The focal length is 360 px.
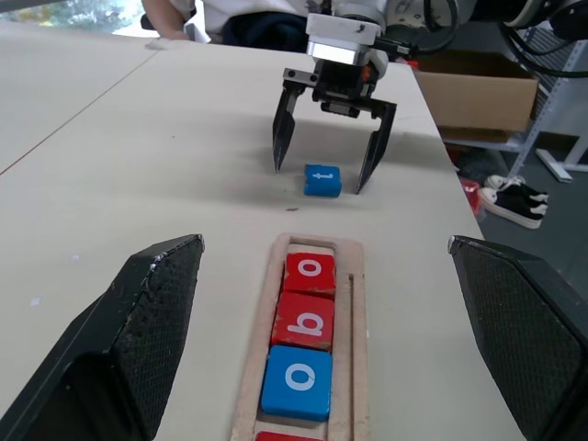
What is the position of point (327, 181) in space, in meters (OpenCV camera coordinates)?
(0.027, -0.035, 0.290)

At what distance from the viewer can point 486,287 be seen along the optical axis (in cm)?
8.4

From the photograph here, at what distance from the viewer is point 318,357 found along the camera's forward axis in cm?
17.6

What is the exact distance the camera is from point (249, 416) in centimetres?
15.6

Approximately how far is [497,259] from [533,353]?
21mm

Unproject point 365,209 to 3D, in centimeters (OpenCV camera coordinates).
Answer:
(5.6, -1.2, 28.5)

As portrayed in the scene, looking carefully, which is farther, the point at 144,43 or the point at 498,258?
the point at 144,43

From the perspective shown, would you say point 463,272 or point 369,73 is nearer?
point 463,272

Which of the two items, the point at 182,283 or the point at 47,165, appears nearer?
the point at 182,283

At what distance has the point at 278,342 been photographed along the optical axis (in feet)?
0.597

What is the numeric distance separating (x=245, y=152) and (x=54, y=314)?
0.201 meters

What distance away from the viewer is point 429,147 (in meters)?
0.380

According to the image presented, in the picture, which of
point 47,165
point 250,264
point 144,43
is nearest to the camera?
point 250,264

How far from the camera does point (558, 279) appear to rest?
6.9cm

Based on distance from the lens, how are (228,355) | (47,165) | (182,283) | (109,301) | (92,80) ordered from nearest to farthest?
(109,301) → (182,283) → (228,355) → (47,165) → (92,80)

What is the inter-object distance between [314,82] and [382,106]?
0.058 m

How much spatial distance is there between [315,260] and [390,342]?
64 mm

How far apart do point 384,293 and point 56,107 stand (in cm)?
36.8

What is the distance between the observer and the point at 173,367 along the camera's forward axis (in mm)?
79

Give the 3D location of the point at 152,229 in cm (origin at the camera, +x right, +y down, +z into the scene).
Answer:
(-9.5, 0.3, 24.3)

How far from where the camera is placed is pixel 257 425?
0.156 metres

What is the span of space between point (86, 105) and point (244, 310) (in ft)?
1.020

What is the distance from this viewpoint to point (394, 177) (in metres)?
0.325
